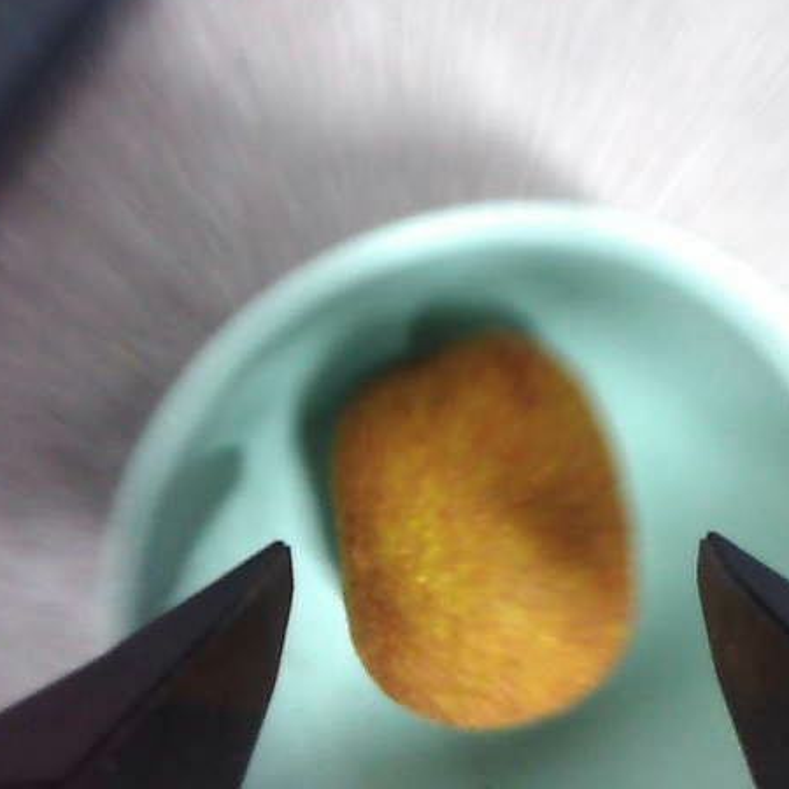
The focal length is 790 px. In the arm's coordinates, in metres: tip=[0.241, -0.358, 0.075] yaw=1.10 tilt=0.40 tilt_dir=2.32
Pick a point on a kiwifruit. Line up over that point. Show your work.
Kiwifruit: at (483, 532)
Spot straight below the gripper: (499, 552)
Error right in the image ≈ -0.002 m
Error up in the image ≈ 0.004 m
Image right, in the arm's axes = (cos(yaw), sin(yaw)) = (cos(1.10), sin(1.10)) = (0.454, 0.891)
Image up, in the arm's axes = (-sin(yaw), cos(yaw)) = (-0.891, 0.454)
Move = error right * image right + error up * image up = -0.002 * (0.454, 0.891) + 0.004 * (-0.891, 0.454) = (-0.004, 0.000) m
Goal = tip + move = (0.241, -0.358) + (-0.004, 0.000) = (0.237, -0.358) m
Distance to move = sqrt((-0.004)^2 + 0.000^2) = 0.004 m
Lined up already (within 0.02 m)? 0.004 < 0.02, so yes
